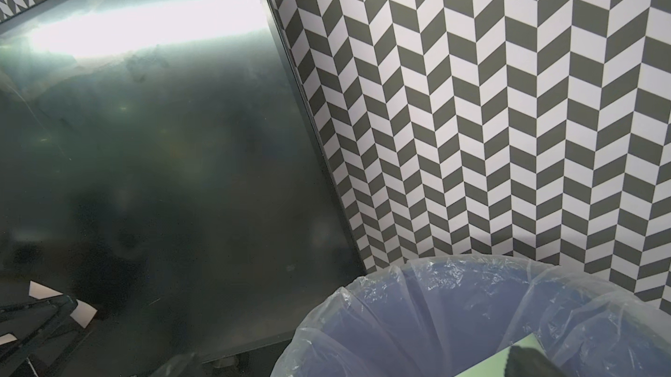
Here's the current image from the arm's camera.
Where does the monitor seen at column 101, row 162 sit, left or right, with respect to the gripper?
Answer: Looks like left.
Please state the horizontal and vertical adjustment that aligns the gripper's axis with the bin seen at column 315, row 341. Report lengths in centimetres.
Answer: The alignment correction needed for the bin seen at column 315, row 341 in the gripper frame is 1.4 cm to the left and 12.0 cm down.
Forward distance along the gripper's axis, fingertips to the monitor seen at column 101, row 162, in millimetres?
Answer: Around 195 mm forward.
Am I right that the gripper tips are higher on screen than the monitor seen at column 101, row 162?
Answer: No.
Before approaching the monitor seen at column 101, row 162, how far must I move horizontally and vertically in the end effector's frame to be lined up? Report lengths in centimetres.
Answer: Go 20.8 cm to the left and 2.4 cm down.
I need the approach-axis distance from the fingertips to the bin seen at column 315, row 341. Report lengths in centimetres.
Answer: I'd say 10.1 cm.
